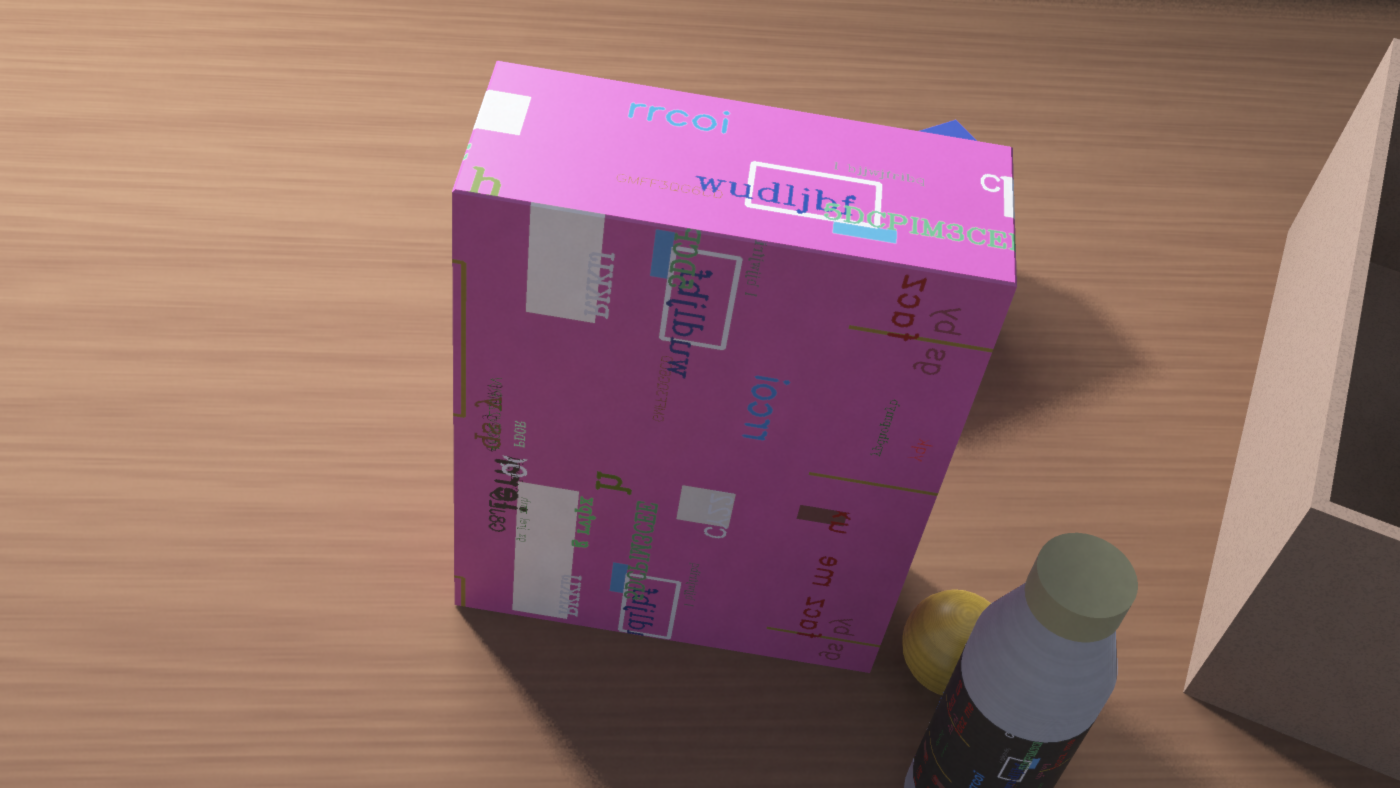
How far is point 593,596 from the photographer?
1.864 ft

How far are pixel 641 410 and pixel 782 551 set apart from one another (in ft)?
0.27

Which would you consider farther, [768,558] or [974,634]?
[768,558]

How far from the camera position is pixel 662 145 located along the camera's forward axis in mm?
451

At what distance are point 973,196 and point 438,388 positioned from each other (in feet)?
0.93

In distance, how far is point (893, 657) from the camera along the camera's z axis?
59.2 centimetres

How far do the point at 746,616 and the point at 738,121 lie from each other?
0.19 m

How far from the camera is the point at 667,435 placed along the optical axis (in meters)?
0.49

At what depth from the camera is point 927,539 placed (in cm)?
63.1

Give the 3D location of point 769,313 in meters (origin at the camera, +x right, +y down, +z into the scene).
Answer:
(0.020, -0.023, 0.449)

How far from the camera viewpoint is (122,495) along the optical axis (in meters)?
0.60

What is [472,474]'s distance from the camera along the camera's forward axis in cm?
52.2

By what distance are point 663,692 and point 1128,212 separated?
0.38 m

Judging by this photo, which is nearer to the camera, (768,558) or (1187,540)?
(768,558)

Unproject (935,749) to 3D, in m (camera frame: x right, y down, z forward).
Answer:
(0.079, 0.119, 0.517)

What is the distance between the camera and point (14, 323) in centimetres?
65.0

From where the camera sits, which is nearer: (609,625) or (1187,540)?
(609,625)
